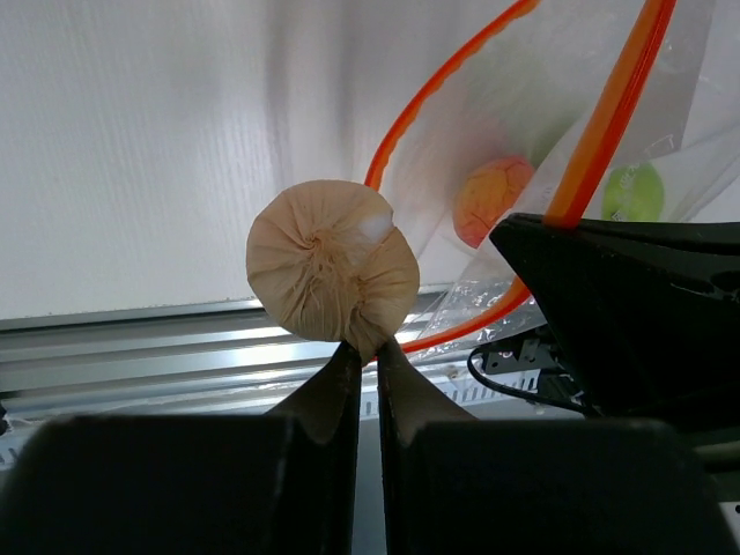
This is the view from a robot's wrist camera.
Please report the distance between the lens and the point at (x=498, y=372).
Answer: 44.3 centimeters.
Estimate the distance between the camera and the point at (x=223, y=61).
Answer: 25.7 centimeters.
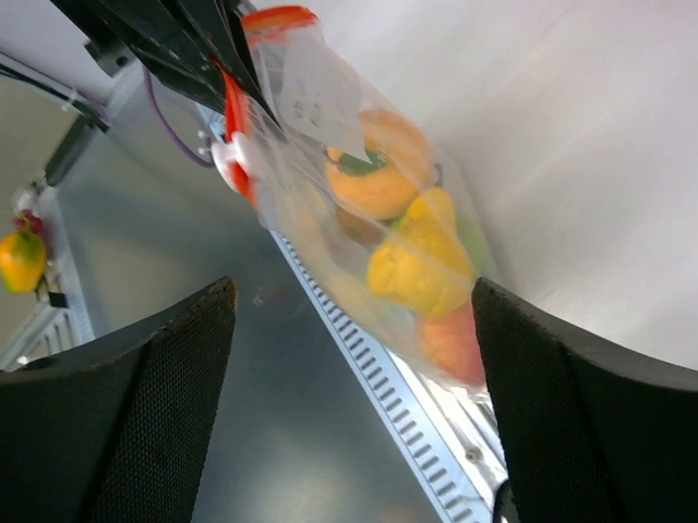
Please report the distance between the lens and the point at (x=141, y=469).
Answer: 8.7 centimeters.
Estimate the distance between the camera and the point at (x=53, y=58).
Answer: 59.7 centimeters.
